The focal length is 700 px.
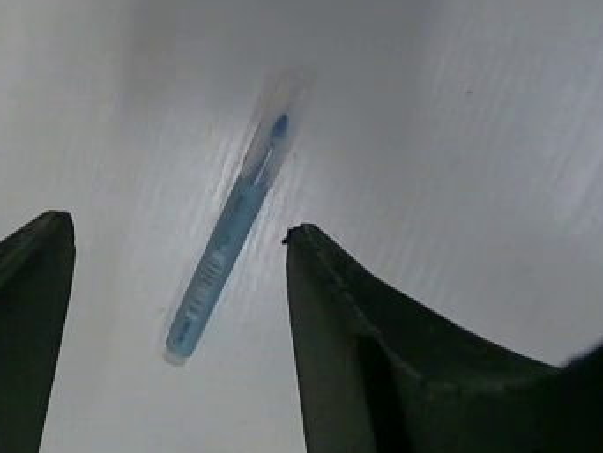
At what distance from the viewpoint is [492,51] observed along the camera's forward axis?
0.231 meters

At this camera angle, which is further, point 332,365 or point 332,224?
point 332,224

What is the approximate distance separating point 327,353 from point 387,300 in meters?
0.011

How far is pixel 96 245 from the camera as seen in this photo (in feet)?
0.849

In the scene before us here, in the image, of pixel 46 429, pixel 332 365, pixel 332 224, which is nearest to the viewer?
pixel 332 365

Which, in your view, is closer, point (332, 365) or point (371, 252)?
point (332, 365)

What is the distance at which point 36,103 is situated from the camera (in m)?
0.237

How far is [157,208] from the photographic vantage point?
0.830 ft

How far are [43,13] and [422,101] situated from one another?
133 mm

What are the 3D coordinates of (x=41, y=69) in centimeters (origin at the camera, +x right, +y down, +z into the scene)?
(-9.2, -5.5, 23.2)

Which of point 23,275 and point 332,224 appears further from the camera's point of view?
point 332,224

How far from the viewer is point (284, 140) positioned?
0.243 m

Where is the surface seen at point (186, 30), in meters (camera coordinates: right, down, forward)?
(-0.039, -0.066, 0.228)

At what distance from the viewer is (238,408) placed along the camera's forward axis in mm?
287

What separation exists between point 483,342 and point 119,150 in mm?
184

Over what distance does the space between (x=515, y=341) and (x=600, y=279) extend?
3.7 centimetres

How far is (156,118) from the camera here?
24.0 cm

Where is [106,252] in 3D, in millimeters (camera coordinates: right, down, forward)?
(-74, 10, 260)

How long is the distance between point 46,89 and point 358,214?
0.120 meters

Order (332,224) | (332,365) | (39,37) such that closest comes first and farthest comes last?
(332,365) < (39,37) < (332,224)

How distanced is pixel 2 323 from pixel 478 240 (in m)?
0.191

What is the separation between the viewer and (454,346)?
8.4cm

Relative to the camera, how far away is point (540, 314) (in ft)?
0.881
